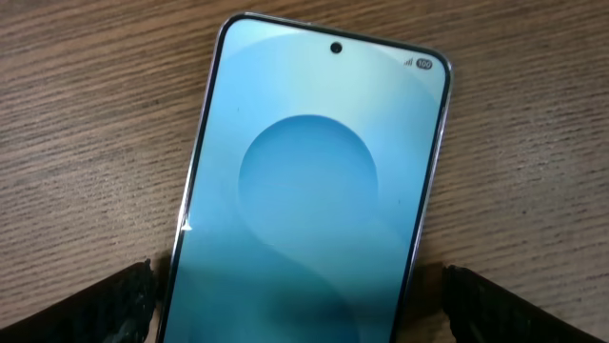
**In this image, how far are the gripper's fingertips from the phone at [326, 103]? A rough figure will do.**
Close to 5 centimeters.

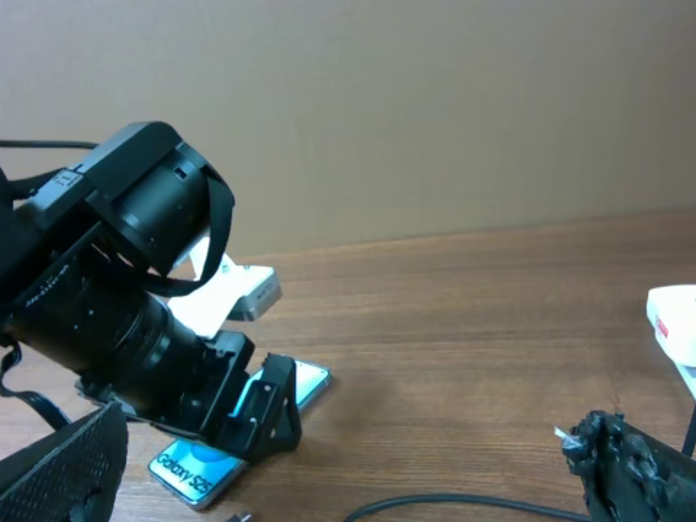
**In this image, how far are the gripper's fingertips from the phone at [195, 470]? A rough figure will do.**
Close to 28 centimeters.

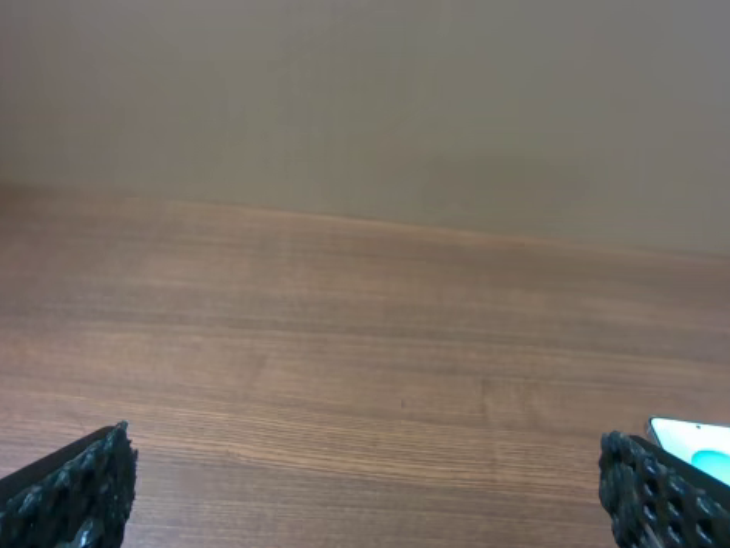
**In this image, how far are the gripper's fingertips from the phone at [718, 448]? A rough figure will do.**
Close to 34 centimeters.

